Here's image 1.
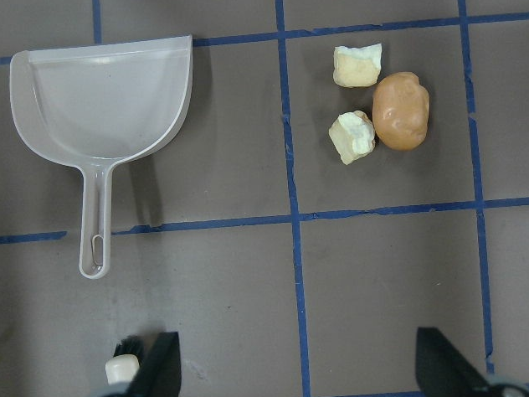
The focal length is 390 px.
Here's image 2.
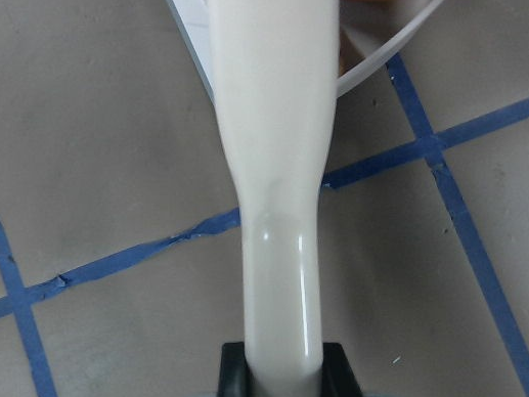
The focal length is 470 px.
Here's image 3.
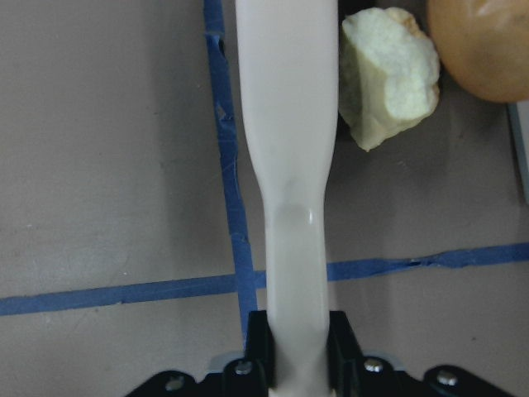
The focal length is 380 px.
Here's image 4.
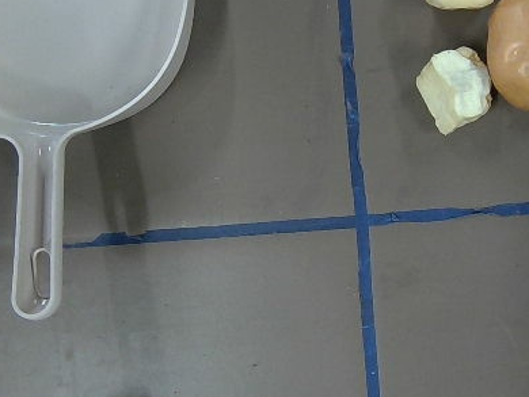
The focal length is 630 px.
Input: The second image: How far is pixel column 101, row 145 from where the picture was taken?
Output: I'd say 261 mm.
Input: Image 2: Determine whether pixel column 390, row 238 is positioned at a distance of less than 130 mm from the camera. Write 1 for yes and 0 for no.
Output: 0
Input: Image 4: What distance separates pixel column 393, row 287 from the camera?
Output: 497 mm.
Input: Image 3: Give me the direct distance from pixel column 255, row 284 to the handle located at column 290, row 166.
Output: approx 94 mm
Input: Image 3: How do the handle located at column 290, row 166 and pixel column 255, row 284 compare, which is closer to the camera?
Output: The handle located at column 290, row 166, by the look of it.
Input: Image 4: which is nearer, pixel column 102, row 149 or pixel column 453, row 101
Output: Pixel column 453, row 101 is the nearer one.
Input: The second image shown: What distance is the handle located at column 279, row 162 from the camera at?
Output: 140 mm from the camera.
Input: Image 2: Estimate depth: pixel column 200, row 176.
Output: It's about 260 mm away.
